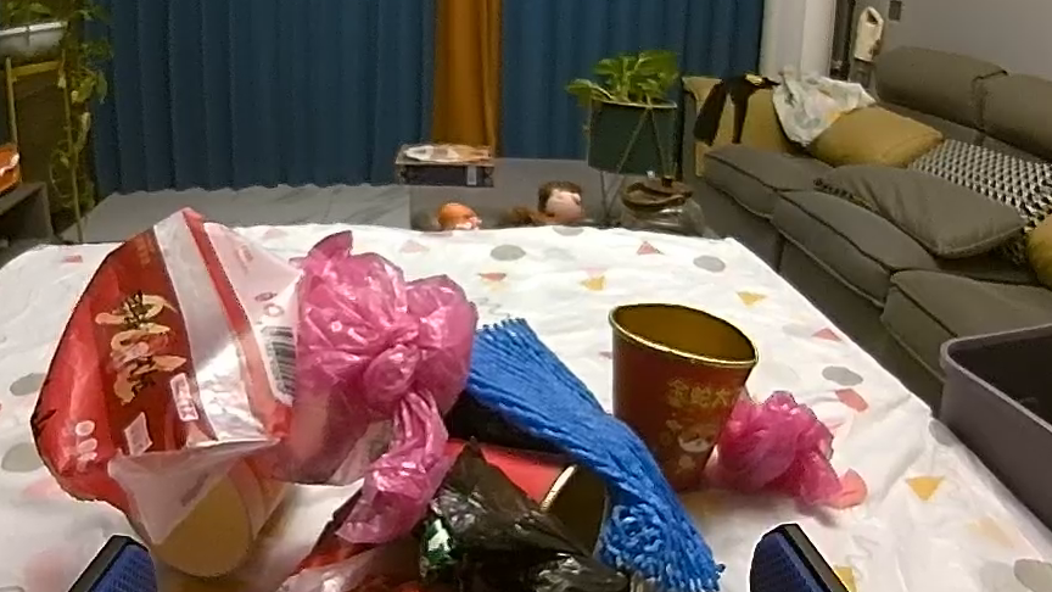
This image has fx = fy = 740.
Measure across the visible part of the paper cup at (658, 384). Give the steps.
True span: about 6.5 cm
Opposite edges: (614, 364), (726, 417)
Span in the image = sqrt((726 - 614)^2 + (417 - 364)^2) = 124 px
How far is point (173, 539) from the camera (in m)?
0.296
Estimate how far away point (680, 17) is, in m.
3.152
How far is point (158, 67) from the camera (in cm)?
305.8
